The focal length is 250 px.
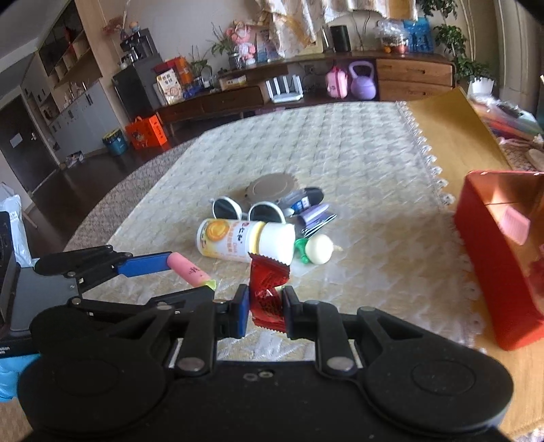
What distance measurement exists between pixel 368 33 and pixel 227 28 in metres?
1.13

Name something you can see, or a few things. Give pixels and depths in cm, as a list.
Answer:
- quilted tablecloth [340, 153]: 40.5 cm
- purple kettlebell [363, 82]: 133.6 cm

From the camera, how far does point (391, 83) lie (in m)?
1.24

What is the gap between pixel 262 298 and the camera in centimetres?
13.3

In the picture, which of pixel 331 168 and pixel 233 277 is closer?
pixel 233 277

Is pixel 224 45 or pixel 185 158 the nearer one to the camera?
pixel 185 158

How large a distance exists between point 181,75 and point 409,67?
198.1 centimetres

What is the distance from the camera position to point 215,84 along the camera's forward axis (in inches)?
72.12

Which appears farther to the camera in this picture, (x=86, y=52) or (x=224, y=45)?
(x=86, y=52)

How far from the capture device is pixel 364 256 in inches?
9.92

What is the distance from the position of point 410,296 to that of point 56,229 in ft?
8.79

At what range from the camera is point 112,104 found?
2281 millimetres

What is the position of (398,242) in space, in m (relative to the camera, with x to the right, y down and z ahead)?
(0.143, 0.012, 0.250)

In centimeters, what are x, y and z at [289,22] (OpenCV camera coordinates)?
(15.6, -149.2, 134.3)

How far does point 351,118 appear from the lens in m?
0.50

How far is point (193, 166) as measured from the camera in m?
0.52

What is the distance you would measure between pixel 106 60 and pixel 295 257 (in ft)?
10.62

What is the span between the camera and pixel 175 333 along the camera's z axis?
81 mm
